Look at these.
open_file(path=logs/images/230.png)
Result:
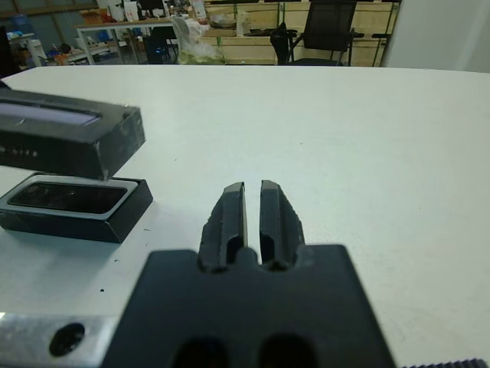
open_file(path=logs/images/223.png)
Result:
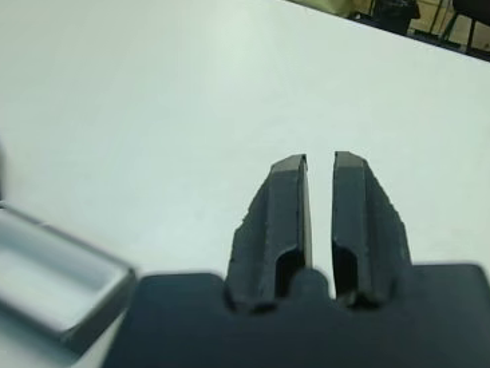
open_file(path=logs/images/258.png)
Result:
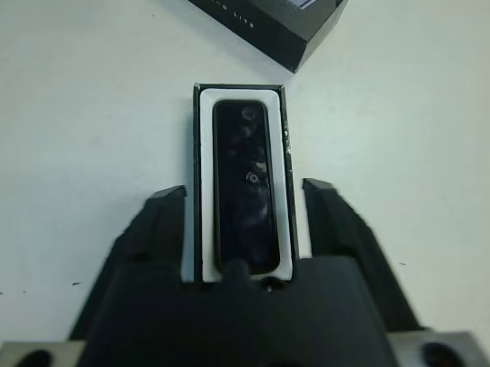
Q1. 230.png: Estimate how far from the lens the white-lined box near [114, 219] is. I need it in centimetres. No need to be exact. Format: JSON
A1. {"estimate_cm": 15}

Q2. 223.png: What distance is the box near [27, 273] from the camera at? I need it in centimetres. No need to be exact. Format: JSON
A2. {"estimate_cm": 26}

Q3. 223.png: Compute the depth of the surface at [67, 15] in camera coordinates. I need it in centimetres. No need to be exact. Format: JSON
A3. {"estimate_cm": 56}

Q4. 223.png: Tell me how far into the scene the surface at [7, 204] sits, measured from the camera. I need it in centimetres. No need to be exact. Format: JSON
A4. {"estimate_cm": 31}

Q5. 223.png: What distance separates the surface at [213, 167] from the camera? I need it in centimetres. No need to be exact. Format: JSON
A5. {"estimate_cm": 34}

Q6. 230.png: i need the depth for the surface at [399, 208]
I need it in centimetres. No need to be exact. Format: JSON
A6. {"estimate_cm": 18}

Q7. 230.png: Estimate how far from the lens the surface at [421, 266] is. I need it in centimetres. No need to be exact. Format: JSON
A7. {"estimate_cm": 14}

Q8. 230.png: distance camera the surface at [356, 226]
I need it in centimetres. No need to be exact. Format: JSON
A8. {"estimate_cm": 17}

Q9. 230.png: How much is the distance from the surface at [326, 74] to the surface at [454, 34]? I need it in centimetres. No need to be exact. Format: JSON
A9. {"estimate_cm": 231}

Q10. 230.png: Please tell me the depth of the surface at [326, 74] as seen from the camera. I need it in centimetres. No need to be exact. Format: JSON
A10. {"estimate_cm": 50}

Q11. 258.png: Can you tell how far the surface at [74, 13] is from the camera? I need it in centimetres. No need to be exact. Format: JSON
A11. {"estimate_cm": 17}

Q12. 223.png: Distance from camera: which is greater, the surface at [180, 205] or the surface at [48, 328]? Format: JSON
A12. {"estimate": "surface at [180, 205]"}

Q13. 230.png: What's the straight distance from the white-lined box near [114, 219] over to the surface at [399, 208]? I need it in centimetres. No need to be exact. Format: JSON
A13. {"estimate_cm": 21}

